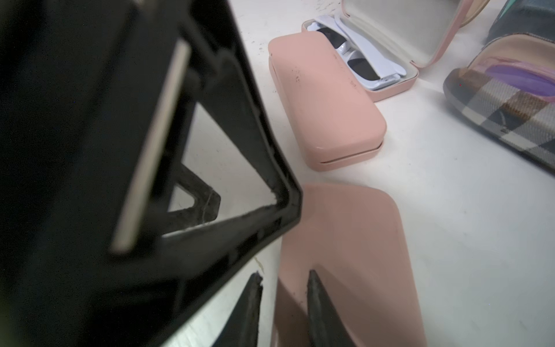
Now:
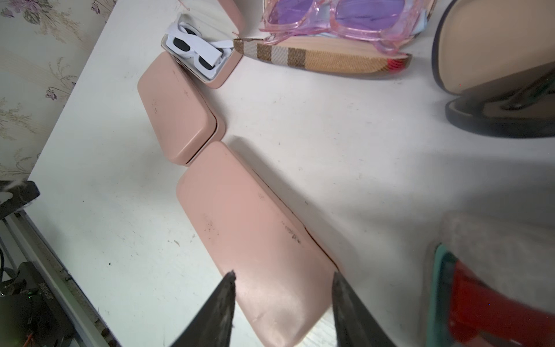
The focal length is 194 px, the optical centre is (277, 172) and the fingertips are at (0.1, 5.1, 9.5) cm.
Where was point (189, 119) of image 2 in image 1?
[358, 116]
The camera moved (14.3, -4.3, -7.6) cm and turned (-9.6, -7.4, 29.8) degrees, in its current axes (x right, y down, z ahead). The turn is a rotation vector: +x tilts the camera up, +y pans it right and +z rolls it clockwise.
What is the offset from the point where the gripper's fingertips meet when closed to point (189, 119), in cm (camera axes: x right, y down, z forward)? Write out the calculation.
In image 1: (358, 116)
Lens distortion: small
Without the rotation = (358, 116) rotated by (9.6, 7.4, -29.8) degrees = (342, 30)
Parallax in x = 342 - 189 = 153 px
Pixels from centre = 342 - 277 = 65 px
Depth = (focal length * move right - pixels from centre * move ahead) / parallax = (194 * 14.3 - 65 * (-7.6)) / 153 = (2774.2 - (-494)) / 153 = 3268.2 / 153 = 21.4 cm
Right of the camera ≈ -9.7 cm
Down from the camera ≈ -5.4 cm
Offset = (right, down, depth) - fingertips = (-9.7, -5.4, 21.4) - (0.1, 5.1, 9.5) = (-9.8, -10.5, 11.9) cm
Would closing now pinch that exact spot? no
